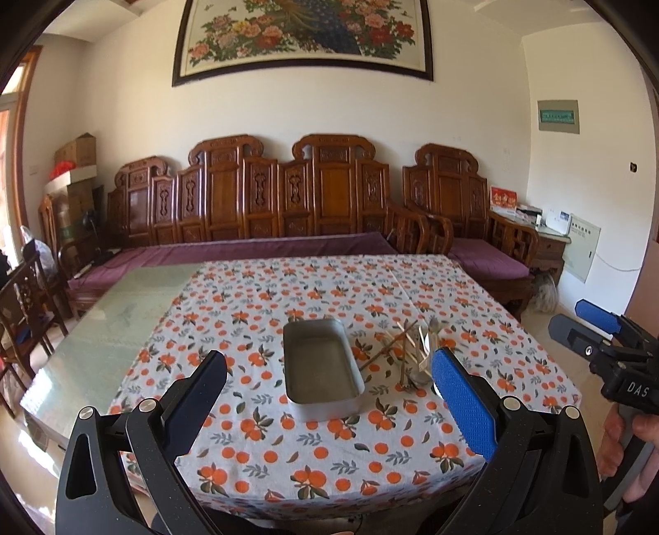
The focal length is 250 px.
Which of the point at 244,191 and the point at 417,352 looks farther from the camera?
the point at 244,191

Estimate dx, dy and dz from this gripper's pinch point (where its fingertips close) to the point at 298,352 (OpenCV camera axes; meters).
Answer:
(-0.063, 0.116, 0.376)

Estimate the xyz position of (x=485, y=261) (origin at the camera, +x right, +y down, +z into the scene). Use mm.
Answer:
(851, -103, 1192)

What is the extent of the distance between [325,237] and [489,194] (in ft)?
4.304

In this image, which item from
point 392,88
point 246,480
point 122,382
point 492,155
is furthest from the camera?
point 492,155

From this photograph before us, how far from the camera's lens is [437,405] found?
37.8 cm

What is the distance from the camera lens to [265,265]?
889 mm

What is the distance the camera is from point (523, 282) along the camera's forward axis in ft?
3.763

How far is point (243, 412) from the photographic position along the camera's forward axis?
36.6 cm

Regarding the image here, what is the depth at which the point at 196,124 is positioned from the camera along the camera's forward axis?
4.250 feet

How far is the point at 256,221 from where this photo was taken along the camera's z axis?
1.513 metres

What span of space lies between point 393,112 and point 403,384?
1.652 metres

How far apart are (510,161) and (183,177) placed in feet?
8.224

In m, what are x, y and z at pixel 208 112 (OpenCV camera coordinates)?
(-0.801, -1.112, 1.274)

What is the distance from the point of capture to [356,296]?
2.346 ft

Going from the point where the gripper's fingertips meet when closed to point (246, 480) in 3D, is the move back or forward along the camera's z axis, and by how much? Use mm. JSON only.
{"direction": "forward", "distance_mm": 127}

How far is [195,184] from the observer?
55.89 inches

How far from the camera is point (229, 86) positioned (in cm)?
120.9

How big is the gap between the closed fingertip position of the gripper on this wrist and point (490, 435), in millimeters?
91

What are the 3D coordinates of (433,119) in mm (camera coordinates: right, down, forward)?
(731, -1129, 1405)

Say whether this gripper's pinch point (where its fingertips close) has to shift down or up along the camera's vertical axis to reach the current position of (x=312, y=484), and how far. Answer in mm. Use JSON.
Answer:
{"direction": "down", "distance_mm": 244}

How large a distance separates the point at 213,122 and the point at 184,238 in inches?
32.04

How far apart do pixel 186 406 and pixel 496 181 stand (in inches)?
88.16

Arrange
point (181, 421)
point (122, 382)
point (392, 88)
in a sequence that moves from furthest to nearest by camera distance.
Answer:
point (392, 88) → point (122, 382) → point (181, 421)

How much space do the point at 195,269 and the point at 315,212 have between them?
0.875m

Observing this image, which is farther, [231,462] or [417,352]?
[417,352]

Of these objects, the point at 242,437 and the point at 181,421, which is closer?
the point at 181,421
